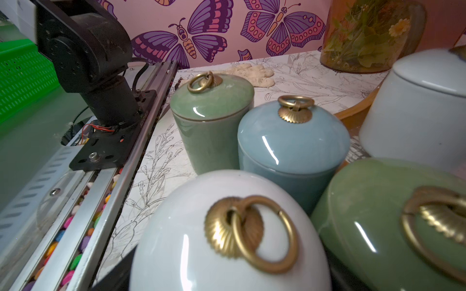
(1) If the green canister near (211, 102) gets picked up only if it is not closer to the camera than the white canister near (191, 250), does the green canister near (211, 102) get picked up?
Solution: yes
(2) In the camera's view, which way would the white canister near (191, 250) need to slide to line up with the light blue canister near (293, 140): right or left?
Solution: right
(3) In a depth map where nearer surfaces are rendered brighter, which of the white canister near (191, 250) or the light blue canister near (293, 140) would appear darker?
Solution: the light blue canister
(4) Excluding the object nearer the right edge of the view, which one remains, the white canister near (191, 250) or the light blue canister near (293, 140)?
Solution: the white canister
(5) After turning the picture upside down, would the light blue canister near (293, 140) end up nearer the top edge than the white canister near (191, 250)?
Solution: no
